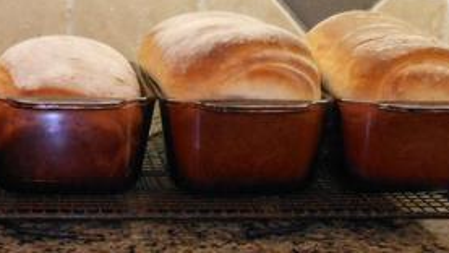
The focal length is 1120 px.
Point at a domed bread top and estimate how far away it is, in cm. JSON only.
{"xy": [227, 59], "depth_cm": 84.3}
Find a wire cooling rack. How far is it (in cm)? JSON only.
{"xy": [149, 200], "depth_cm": 83.3}
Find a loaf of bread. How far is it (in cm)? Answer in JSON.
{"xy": [391, 62], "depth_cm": 86.2}
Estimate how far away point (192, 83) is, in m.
0.848
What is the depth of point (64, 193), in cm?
81.3
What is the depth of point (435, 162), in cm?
82.3
